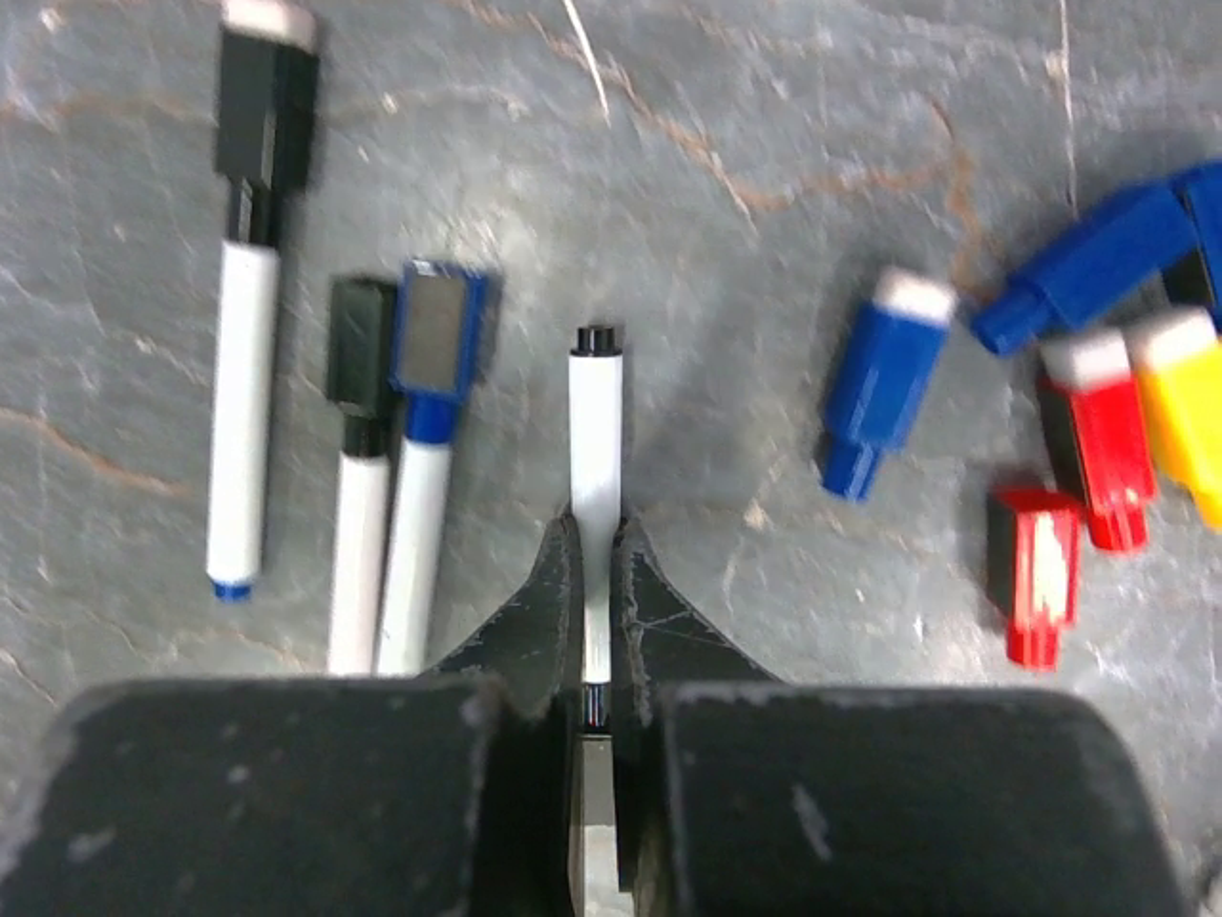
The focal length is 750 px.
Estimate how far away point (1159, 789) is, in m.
0.159
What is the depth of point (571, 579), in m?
0.110
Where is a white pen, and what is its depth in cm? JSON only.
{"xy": [270, 62], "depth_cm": 12.1}
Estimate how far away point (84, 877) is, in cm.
3.0
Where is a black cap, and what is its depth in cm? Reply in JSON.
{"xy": [363, 300], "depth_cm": 13.1}
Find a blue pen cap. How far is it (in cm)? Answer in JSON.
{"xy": [443, 297], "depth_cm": 12.9}
